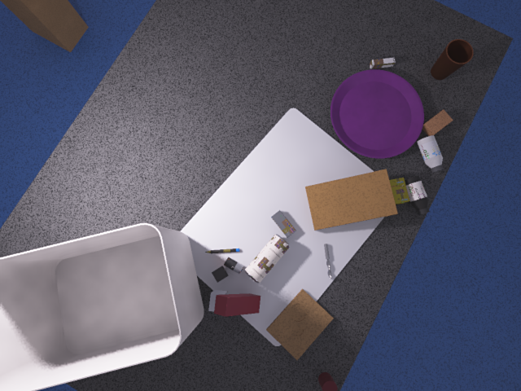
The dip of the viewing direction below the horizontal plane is 81°.
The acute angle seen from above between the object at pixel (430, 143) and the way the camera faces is 16°.
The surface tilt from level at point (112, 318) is 0°.
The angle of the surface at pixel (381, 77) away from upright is 61°.
